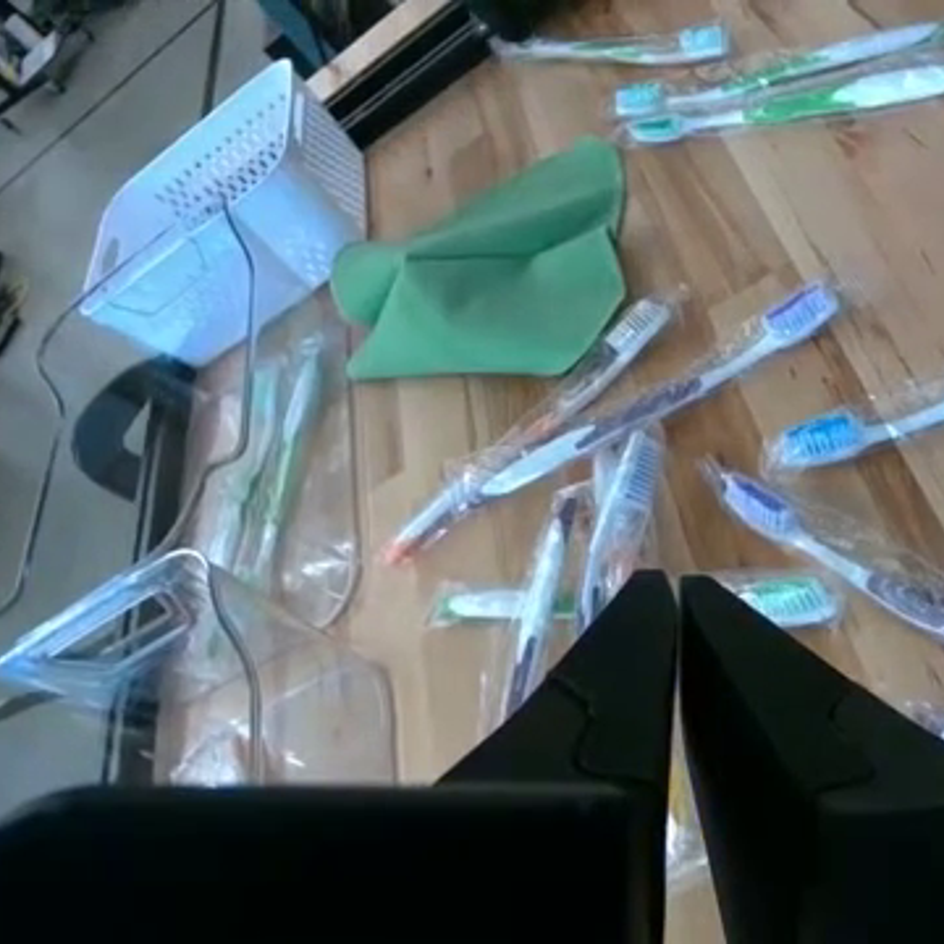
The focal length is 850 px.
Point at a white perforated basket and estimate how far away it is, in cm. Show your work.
Pixel: (156, 271)
Edges: (110, 326), (343, 135)
Span in the image = √((343 - 110)² + (326 - 135)²) = 301 px
Real span ≈ 20.7 cm
Distance from the camera = focal length × real span / span in the image = 850 × 20.7 / 301 = 58.5 cm
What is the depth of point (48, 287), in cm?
348.8
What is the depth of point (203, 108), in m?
3.506
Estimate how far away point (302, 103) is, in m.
0.572
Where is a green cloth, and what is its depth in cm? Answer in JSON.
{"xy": [486, 297], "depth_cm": 44.6}
